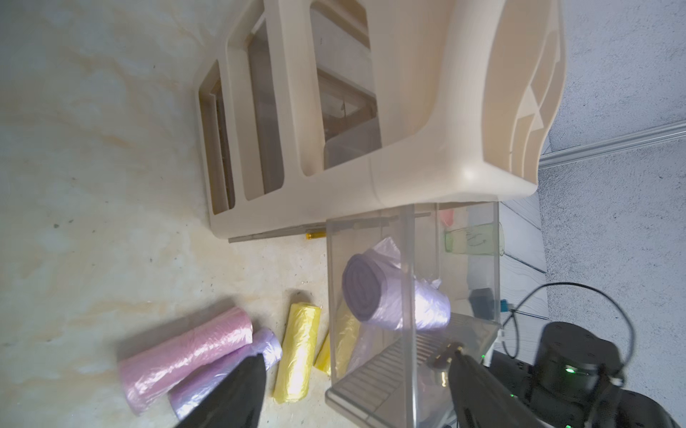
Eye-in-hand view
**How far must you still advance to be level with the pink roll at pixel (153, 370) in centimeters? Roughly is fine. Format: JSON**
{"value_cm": 6}

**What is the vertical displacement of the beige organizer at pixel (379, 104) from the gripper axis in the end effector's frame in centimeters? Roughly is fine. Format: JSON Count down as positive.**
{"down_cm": -9}

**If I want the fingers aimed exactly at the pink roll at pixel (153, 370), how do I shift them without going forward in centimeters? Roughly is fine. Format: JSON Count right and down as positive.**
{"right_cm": -15, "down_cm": 9}

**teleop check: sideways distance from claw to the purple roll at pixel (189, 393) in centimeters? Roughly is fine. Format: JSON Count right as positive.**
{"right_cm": -14}

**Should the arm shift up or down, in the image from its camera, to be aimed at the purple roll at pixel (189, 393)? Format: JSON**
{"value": "down"}

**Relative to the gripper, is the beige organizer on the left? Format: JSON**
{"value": false}

